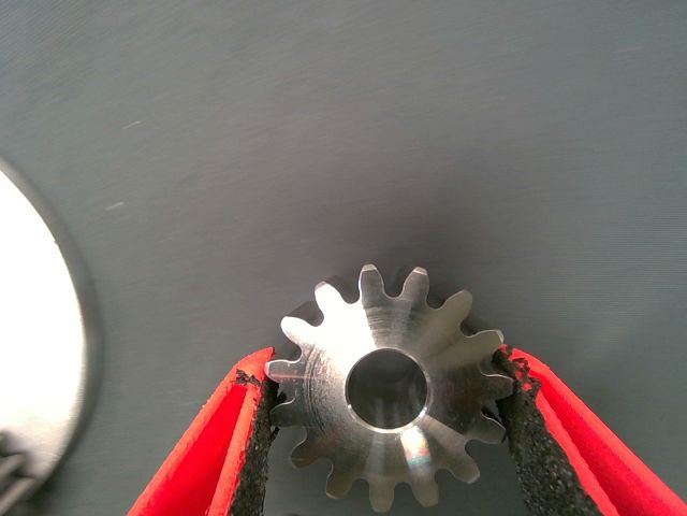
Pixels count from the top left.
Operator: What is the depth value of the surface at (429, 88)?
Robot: 11.8 centimeters
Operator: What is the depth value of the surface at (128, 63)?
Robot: 11.4 centimeters
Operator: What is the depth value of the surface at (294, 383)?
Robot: 8.0 centimeters
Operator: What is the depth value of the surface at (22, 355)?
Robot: 11.4 centimeters
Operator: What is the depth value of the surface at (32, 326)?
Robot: 11.4 centimeters
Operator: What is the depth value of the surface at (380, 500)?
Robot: 8.0 centimeters
